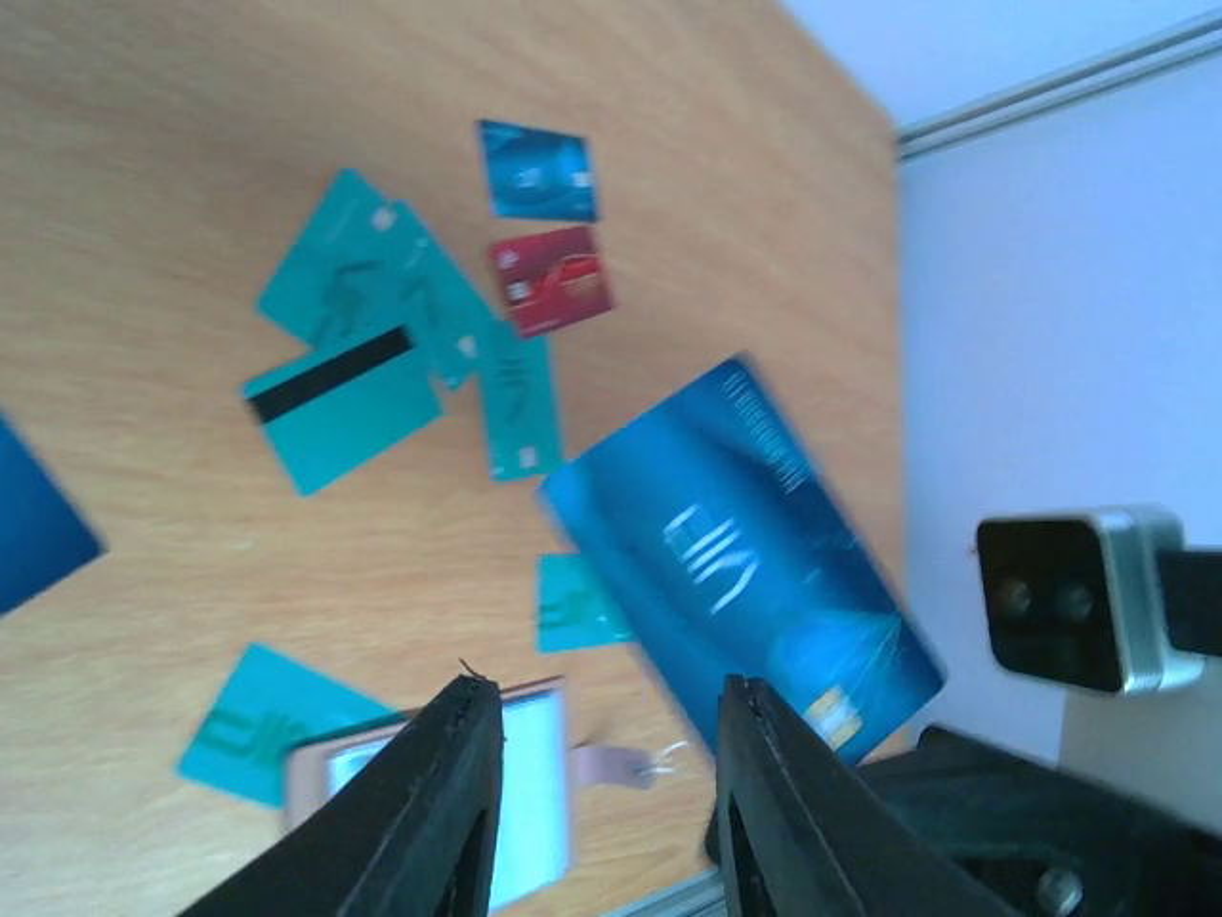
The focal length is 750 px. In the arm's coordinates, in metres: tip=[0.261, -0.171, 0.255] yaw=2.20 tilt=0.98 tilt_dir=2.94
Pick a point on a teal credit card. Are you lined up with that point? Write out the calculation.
Teal credit card: pixel (333, 409)
Where the gripper would land if it went straight down: (93, 611)
Gap right in the image ~ 0.083 m
Gap up in the image ~ 0.085 m
Image right, in the arm's axes = (cos(yaw), sin(yaw)) = (cos(2.20), sin(2.20)) = (-0.589, 0.808)
Image up, in the arm's axes = (-sin(yaw), cos(yaw)) = (-0.808, -0.589)
Move = gap right * image right + gap up * image up = 0.083 * (-0.589, 0.808) + 0.085 * (-0.808, -0.589) = (-0.118, 0.017) m
Target = tip + move = (0.261, -0.171) + (-0.118, 0.017) = (0.143, -0.154) m
Length of the move = sqrt((-0.118)**2 + 0.017**2) = 0.119 m
Lined up (within 0.02 m)? 0.119 >= 0.02, so no
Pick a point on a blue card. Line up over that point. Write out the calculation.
Blue card: pixel (277, 705)
Where the gripper would land if it went straight down: (93, 611)
Gap right in the image ~ 0.068 m
Gap up in the image ~ -0.041 m
Image right, in the arm's axes = (cos(yaw), sin(yaw)) = (cos(2.20), sin(2.20)) = (-0.589, 0.808)
Image up, in the arm's axes = (-sin(yaw), cos(yaw)) = (-0.808, -0.589)
Move = gap right * image right + gap up * image up = 0.068 * (-0.589, 0.808) + (-0.041) * (-0.808, -0.589) = (-0.007, 0.079) m
Target = tip + move = (0.261, -0.171) + (-0.007, 0.079) = (0.254, -0.092) m
Length of the move = sqrt((-0.007)**2 + 0.079**2) = 0.079 m
Lined up before moving (within 0.02 m)? 0.079 >= 0.02, so no
